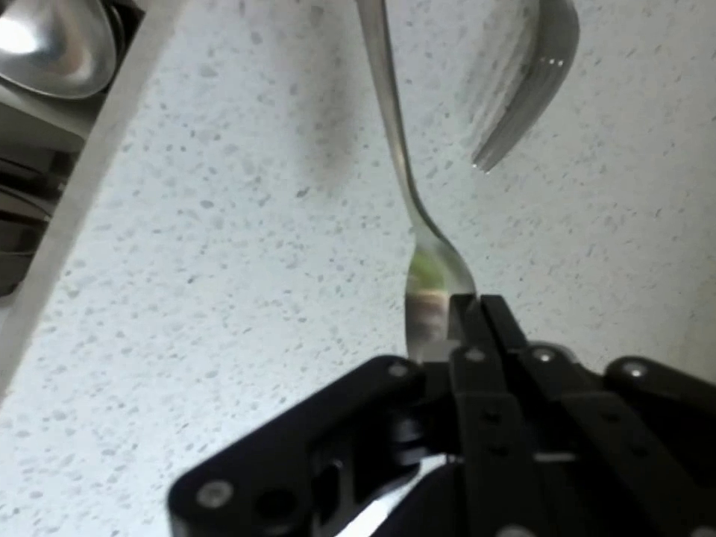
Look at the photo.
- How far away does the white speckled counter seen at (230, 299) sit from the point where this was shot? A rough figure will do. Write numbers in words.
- Seven inches
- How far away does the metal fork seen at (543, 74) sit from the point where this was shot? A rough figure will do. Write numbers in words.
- Eight inches
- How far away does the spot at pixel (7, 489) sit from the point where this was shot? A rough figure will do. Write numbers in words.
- Seven inches
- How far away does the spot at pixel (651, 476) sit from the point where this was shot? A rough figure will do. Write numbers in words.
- Three inches
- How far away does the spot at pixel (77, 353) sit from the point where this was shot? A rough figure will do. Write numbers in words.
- Seven inches
